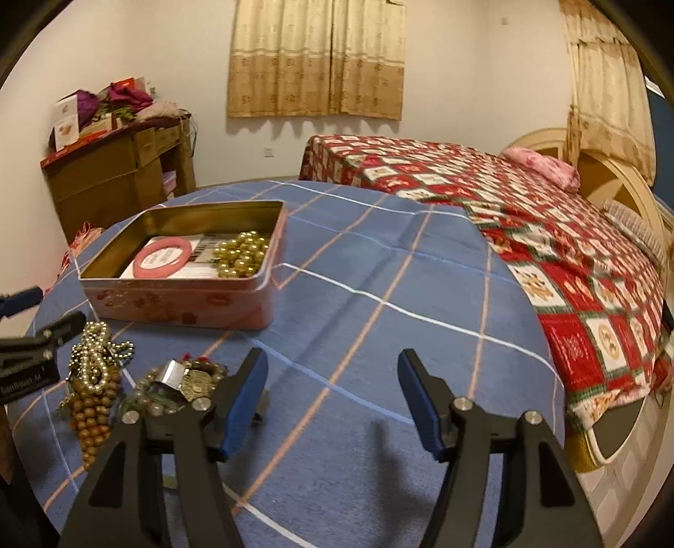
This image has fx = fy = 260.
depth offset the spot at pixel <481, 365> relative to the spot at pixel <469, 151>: -122.1 cm
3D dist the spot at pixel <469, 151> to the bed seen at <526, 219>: 138.6 cm
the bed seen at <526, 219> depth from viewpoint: 38.9 cm
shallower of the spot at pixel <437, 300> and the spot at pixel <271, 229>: The spot at pixel <437, 300>
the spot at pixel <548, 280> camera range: 25.3 cm
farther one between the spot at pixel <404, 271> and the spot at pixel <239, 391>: The spot at pixel <404, 271>
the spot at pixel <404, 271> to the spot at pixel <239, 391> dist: 21.1 cm
